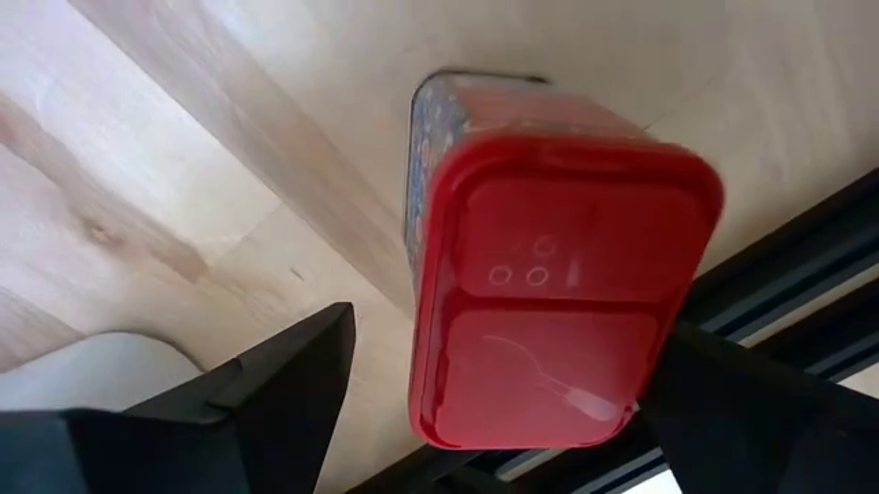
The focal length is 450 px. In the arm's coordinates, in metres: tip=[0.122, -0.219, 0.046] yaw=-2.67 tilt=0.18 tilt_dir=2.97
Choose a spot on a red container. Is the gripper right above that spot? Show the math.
Red container: pixel (550, 290)
Where the gripper would land: (484, 328)
Gap right in the image ≈ 0.004 m
Gap up in the image ≈ 0.028 m
Image right, in the arm's axes = (cos(yaw), sin(yaw)) = (cos(-2.67), sin(-2.67)) = (-0.891, -0.454)
Image up, in the arm's axes = (-sin(yaw), cos(yaw)) = (0.454, -0.891)
Move = gap right × image right + gap up × image up = 0.004 × (-0.891, -0.454) + 0.028 × (0.454, -0.891) = (0.009, -0.027) m
New position = tip + move = (0.122, -0.219) + (0.009, -0.027) = (0.131, -0.246) m
Length of the move = √(0.009² + (-0.027)²) = 0.028 m
Lined up (within 0.02 m)? 0.028 ≥ 0.02, so no
